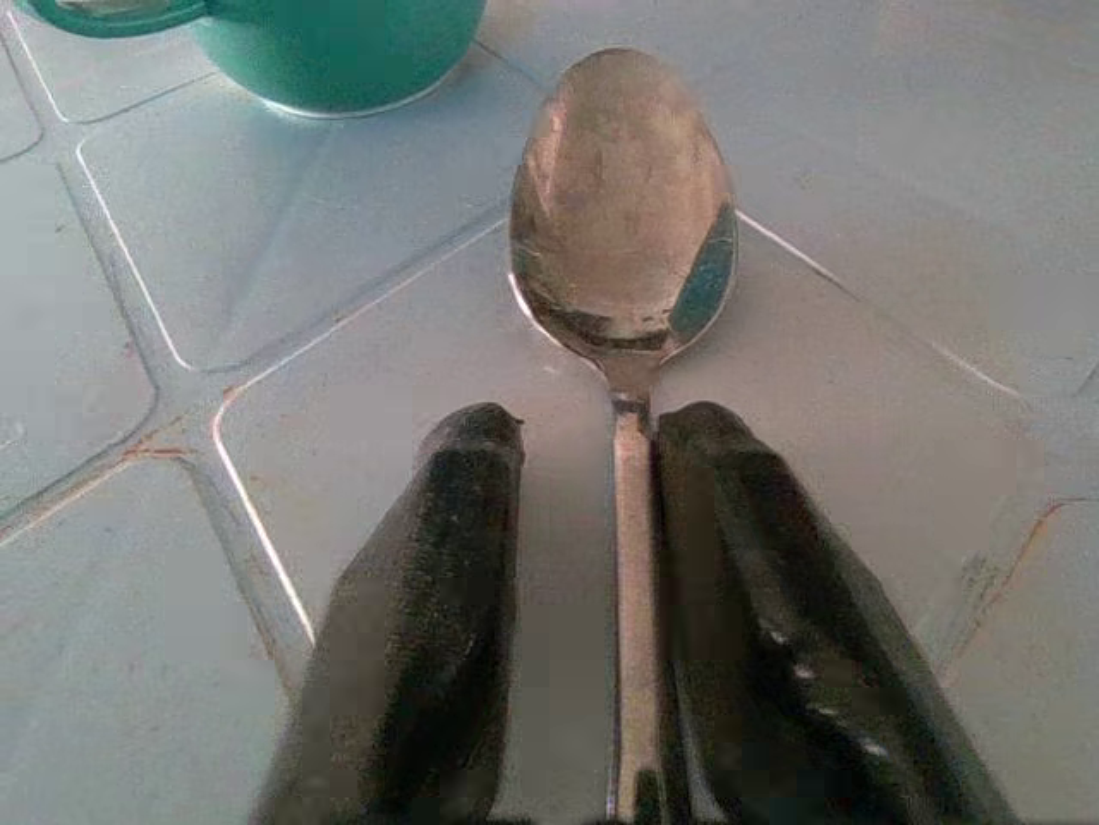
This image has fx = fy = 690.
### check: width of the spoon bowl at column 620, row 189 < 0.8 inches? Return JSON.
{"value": false}

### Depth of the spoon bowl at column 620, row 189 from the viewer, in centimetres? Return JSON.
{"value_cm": 12.7}

